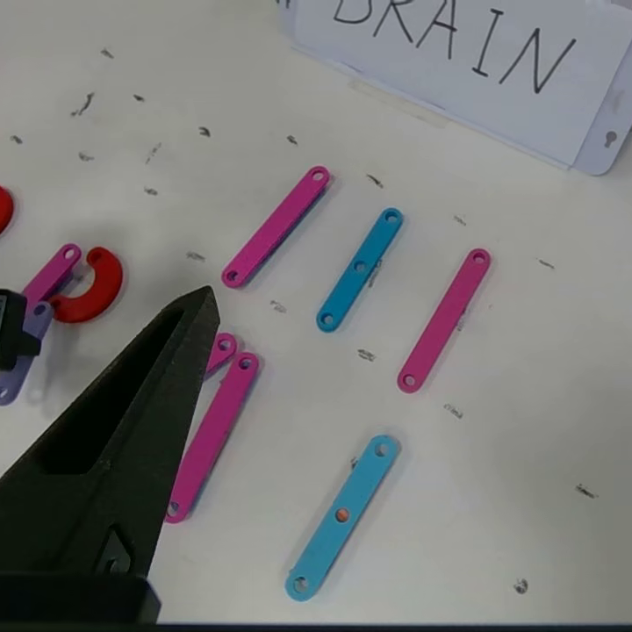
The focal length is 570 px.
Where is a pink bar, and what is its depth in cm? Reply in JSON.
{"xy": [477, 264], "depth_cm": 44.5}
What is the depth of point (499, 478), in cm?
39.1
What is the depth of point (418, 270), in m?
0.456
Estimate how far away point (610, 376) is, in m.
0.412
